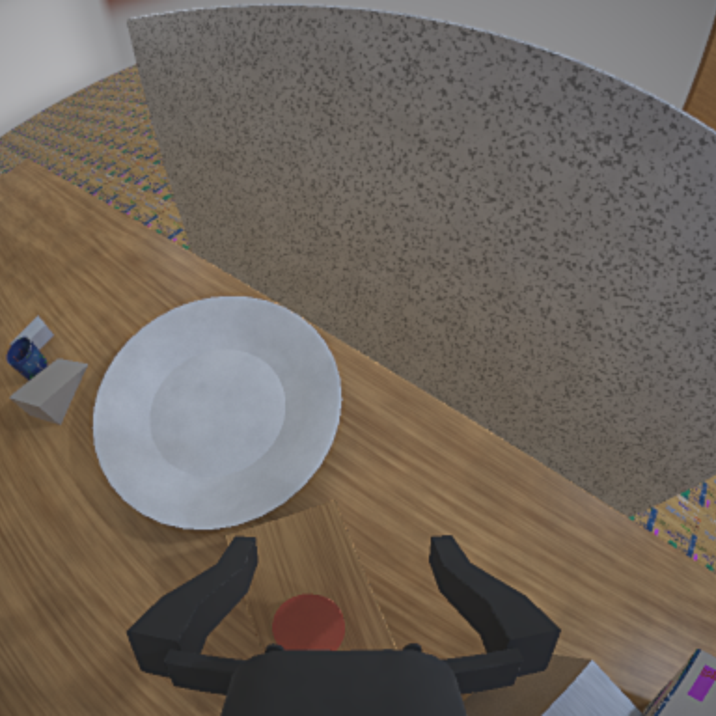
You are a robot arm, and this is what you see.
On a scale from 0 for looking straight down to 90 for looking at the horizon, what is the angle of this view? Roughly 34 deg
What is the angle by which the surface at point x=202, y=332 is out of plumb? Roughly 63 deg
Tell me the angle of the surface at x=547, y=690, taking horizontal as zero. Roughly 90 deg
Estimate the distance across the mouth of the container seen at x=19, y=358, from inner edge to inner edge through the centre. Roughly 0.029 m
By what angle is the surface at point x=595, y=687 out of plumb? Roughly 90 deg
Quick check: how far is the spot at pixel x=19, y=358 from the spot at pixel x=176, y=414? Roughly 0.192 m
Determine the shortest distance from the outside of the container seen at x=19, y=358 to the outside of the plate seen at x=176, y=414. Roughly 0.094 m
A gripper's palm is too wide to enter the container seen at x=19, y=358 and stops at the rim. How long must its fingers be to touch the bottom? Roughly 0.027 m
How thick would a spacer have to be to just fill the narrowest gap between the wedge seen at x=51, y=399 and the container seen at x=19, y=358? Roughly 0.007 m
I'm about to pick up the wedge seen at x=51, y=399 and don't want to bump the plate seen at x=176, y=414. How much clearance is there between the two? Roughly 0.046 m
